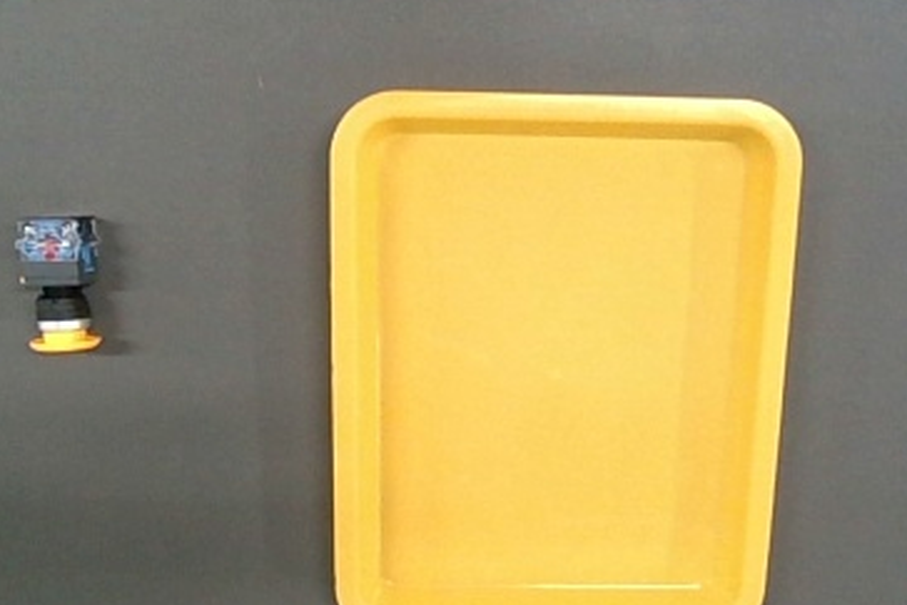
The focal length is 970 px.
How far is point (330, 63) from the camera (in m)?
0.556
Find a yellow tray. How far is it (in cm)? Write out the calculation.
Pixel: (564, 372)
Edges: (333, 367), (786, 371)
Span in the image = √((786 − 333)² + (371 − 367)²) = 453 px
True span ≈ 26.7 cm
Depth = focal length × true span ÷ span in the image = 970 × 26.7 ÷ 453 = 57.2 cm
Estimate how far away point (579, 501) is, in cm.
61.1
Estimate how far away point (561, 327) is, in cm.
58.7
